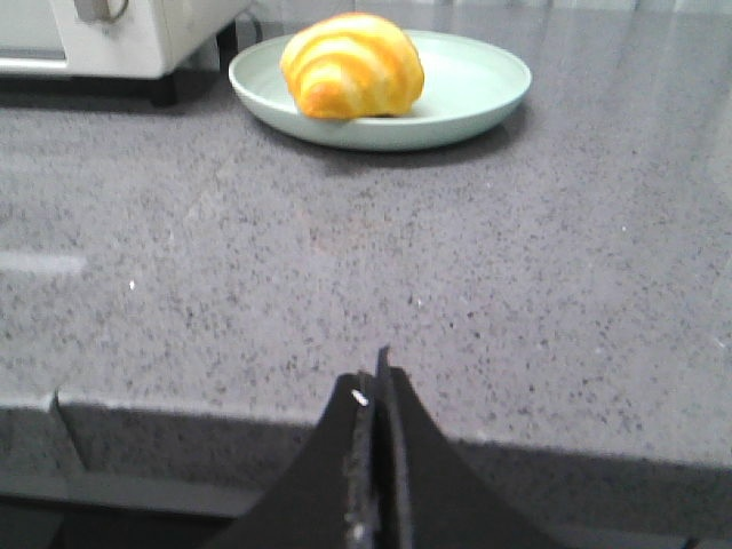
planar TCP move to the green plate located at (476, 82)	right 76 mm, up 48 mm
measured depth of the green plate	406 mm
